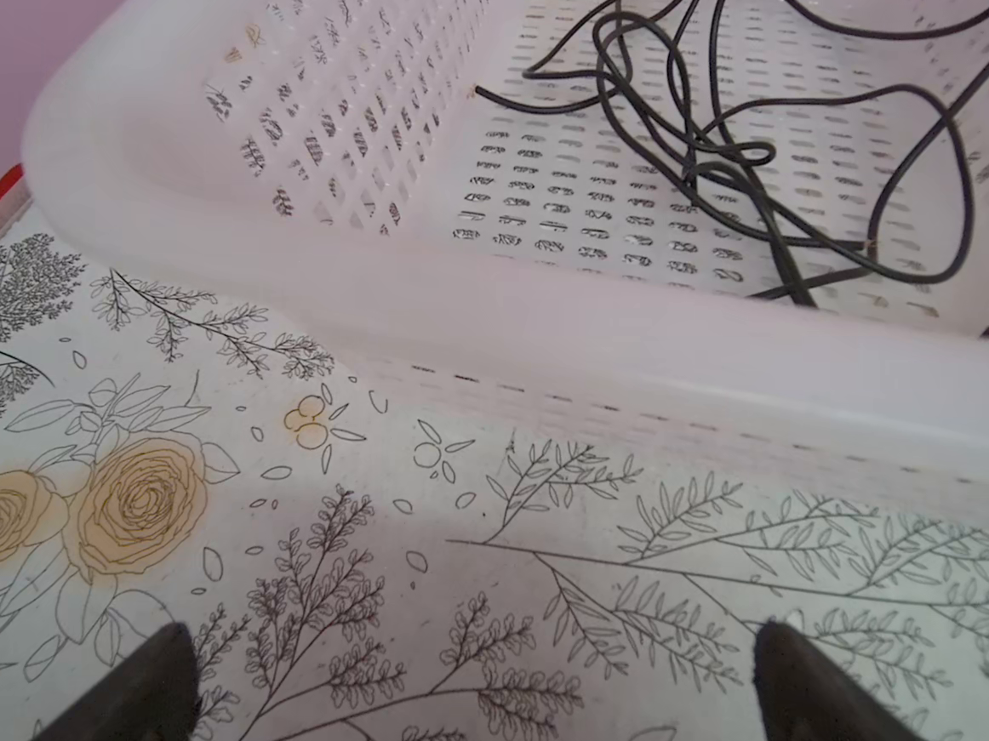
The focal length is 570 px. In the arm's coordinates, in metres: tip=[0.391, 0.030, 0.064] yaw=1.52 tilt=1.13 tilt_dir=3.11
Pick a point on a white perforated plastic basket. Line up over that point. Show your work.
White perforated plastic basket: pixel (268, 147)
Going straight down, the gripper lands at: (485, 706)
Offset right in the image ≈ -0.049 m
Offset up in the image ≈ 0.101 m
Image right, in the arm's axes = (cos(yaw), sin(yaw)) = (cos(1.52), sin(1.52)) = (0.051, 0.999)
Image up, in the arm's axes = (-sin(yaw), cos(yaw)) = (-0.999, 0.051)
Move = offset right × image right + offset up × image up = -0.049 × (0.051, 0.999) + 0.101 × (-0.999, 0.051) = (-0.103, -0.044) m
Target = tip + move = (0.391, 0.030) + (-0.103, -0.044) = (0.288, -0.014) m
Length of the move = √((-0.103)² + (-0.044)²) = 0.112 m
Already lined up (within 0.02 m)? 0.112 ≥ 0.02, so no
